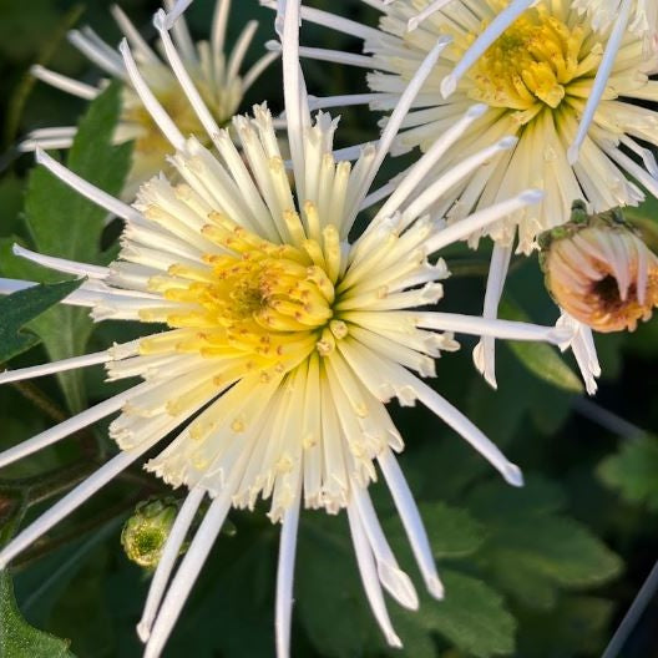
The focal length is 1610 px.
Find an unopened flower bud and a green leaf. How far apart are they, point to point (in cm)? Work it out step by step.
Unopened flower bud: at (148, 531), depth ≈ 25.1 cm
Green leaf: at (537, 543), depth ≈ 32.4 cm
Difference in the image plane ≈ 7.1 cm
Depth difference = 32.4 − 25.1 = 7.3 cm
Distance = √(difference in the image plane² + depth difference²) = √(7.1² + 7.3²) = 10.2 cm
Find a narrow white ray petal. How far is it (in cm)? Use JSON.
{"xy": [400, 115], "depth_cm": 22.8}
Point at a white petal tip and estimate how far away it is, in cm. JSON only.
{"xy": [398, 585], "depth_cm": 21.6}
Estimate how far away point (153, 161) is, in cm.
33.6
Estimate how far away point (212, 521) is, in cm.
23.1
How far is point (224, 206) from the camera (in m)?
0.24
